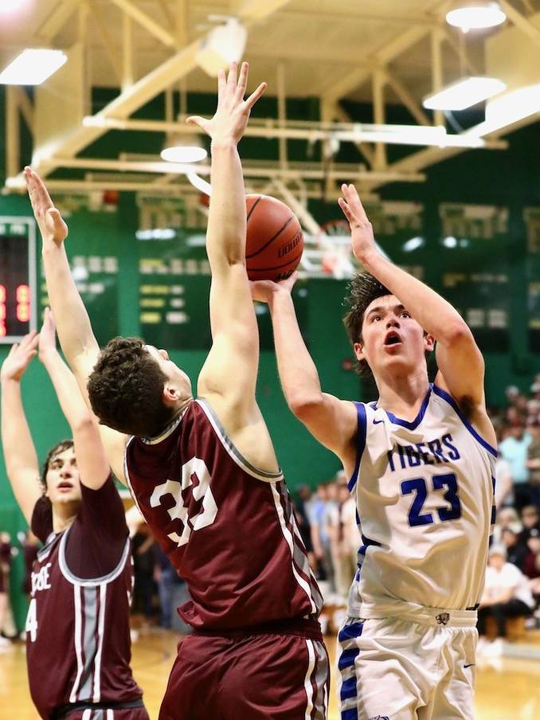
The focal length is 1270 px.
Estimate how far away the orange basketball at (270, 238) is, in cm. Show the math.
Edge pixels: (274, 198), (273, 282)
Actual size: about 25.3 cm
Apparent size = sqrt((274 - 273)^2 + (282 - 198)^2) = 84 px
Distance from the camera = focal length * actual size / apparent size = 1270 * 25.3 / 84 = 382.5 cm
